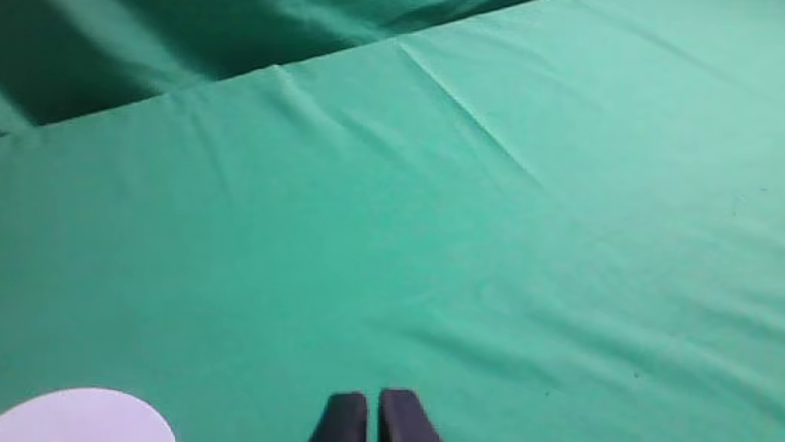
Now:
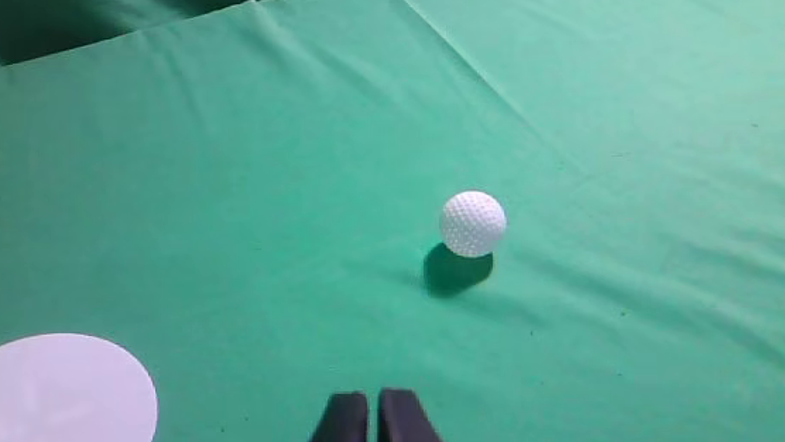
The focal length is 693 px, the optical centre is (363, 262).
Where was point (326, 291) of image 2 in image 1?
[345, 348]
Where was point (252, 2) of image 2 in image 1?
[274, 66]
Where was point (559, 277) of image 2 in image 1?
[574, 337]
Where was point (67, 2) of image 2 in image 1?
[99, 67]
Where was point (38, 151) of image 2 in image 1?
[69, 209]
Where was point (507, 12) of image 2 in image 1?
[519, 77]
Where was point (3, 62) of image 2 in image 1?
[38, 123]
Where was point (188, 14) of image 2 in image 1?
[213, 79]
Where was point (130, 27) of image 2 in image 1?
[158, 91]
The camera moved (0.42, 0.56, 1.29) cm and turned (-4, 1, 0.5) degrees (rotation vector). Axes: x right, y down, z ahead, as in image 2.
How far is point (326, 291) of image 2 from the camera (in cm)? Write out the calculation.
Same point in image 1: (345, 348)
Lens distortion: small
With the camera's turn undone = (345, 348) rotated by (4, -1, -0.5) degrees = (334, 299)
Shift in x = 334 − 326 = 8 px, too small to triangulate
Depth ≈ 41.9 cm
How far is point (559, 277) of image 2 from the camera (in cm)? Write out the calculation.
Same point in image 1: (574, 337)
Lens distortion: small
With the camera's turn undone = (574, 337) rotated by (4, -1, -0.5) degrees = (560, 286)
Shift in y = 286 − 277 = 9 px, too small to triangulate
Depth ≈ 41.4 cm
